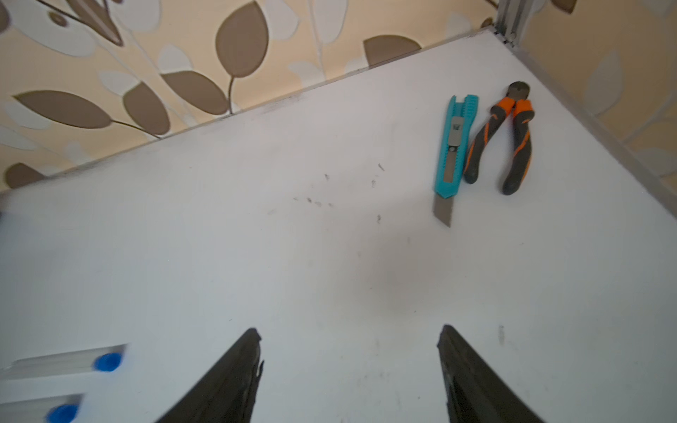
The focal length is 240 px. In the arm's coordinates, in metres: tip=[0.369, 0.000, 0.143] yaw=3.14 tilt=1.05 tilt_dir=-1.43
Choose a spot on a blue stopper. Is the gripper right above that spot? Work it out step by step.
Blue stopper: at (107, 363)
Spot straight below the gripper: (381, 358)
Gap right in the picture ≈ -0.302 m
Gap up in the picture ≈ -0.004 m
Picture right, in the arm's axes = (cos(yaw), sin(yaw)) = (cos(3.14), sin(3.14)) = (-1.000, 0.002)
Picture up, in the arm's axes = (-sin(yaw), cos(yaw)) = (-0.002, -1.000)
Move = gap right · picture right + gap up · picture up = -0.302 · (-1.000, 0.002) + (-0.004) · (-0.002, -1.000) = (0.302, 0.003) m
Target = tip + move = (0.369, 0.000) + (0.302, 0.003) = (0.671, 0.003) m
Distance to move = √(0.302² + 0.003²) = 0.302 m
Lined up (within 0.02 m)? 0.302 ≥ 0.02, so no
